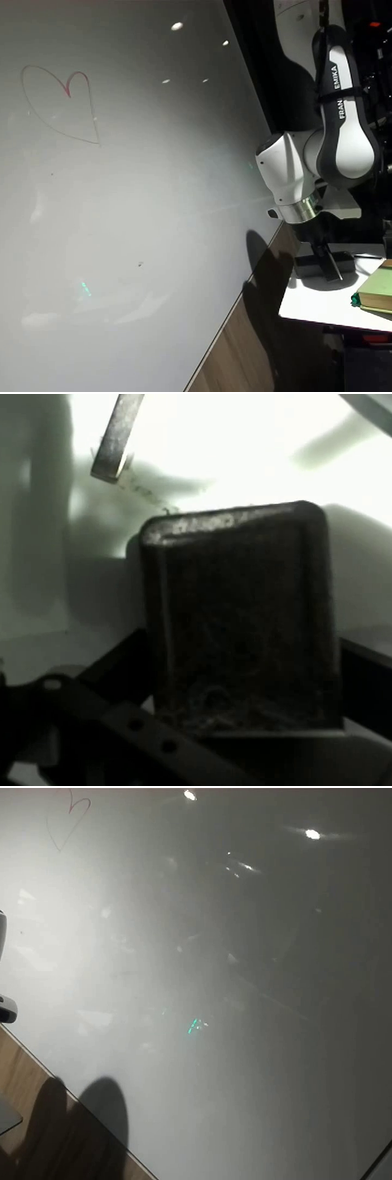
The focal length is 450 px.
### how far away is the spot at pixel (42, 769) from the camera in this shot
The camera is 0.094 m from the spot at pixel (42, 769).

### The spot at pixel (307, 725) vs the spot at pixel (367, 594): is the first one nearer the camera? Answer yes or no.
Yes

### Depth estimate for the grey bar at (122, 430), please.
Estimated at 0.146 m.

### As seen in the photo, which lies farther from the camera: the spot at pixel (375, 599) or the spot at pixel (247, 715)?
I think the spot at pixel (375, 599).

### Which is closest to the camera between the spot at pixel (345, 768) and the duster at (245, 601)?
Pretty sure it's the spot at pixel (345, 768).

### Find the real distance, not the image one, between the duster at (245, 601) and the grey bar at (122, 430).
Around 0.070 m.

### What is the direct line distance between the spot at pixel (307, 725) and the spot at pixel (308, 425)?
Estimated: 0.091 m.

